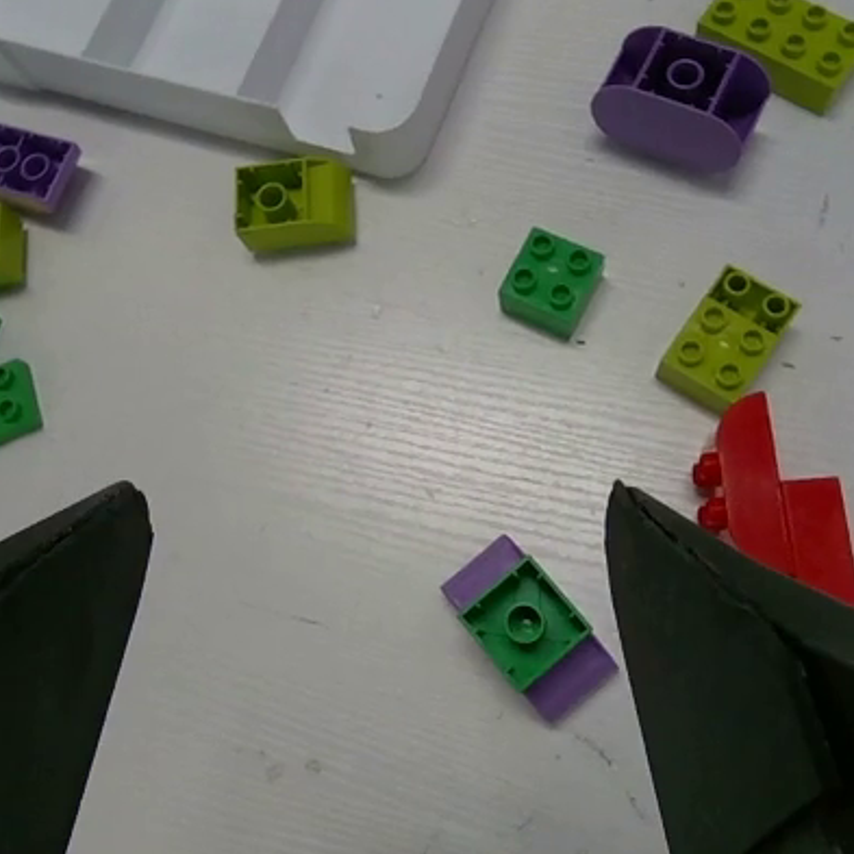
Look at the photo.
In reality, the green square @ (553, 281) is 1.3 inches wide.
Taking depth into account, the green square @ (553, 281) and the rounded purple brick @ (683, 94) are 3.4 inches apart.
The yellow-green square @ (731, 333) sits 12.5 inches from the camera.
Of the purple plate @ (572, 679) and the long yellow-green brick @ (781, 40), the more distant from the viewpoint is the long yellow-green brick.
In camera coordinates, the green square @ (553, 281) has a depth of 13.1 inches.
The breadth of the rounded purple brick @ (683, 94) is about 2.4 inches.
